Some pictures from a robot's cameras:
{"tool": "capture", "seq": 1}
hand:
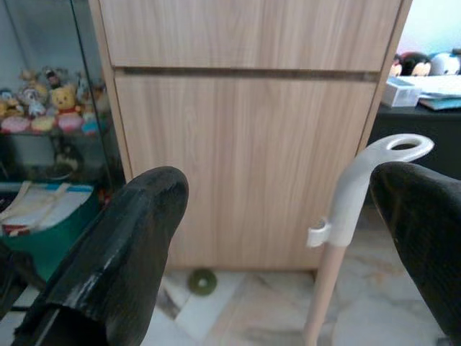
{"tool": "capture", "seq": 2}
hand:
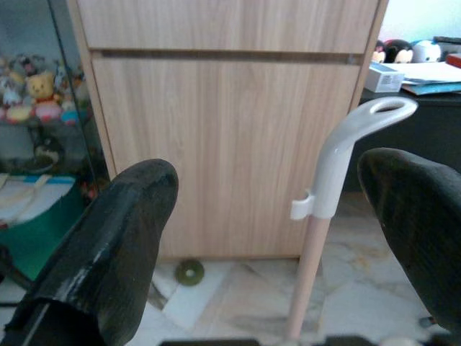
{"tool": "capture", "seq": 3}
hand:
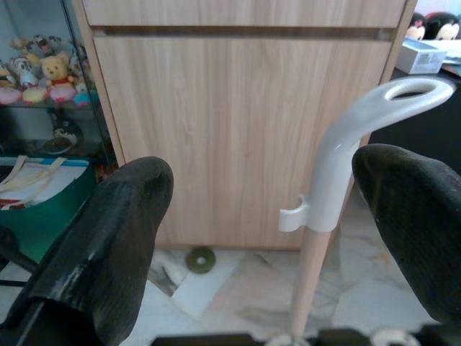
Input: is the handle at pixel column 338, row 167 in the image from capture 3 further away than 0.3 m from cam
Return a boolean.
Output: False
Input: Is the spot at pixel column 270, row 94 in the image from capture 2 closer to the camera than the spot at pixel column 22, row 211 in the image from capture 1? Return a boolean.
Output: True
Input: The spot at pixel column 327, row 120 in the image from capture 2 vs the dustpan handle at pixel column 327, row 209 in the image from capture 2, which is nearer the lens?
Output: The dustpan handle at pixel column 327, row 209 in the image from capture 2
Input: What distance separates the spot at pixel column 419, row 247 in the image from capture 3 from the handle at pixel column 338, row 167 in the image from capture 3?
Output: 0.119 m
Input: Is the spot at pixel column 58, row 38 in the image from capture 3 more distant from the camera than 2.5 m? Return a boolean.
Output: False
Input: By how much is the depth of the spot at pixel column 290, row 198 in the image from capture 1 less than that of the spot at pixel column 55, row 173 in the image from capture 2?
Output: 0.203 m
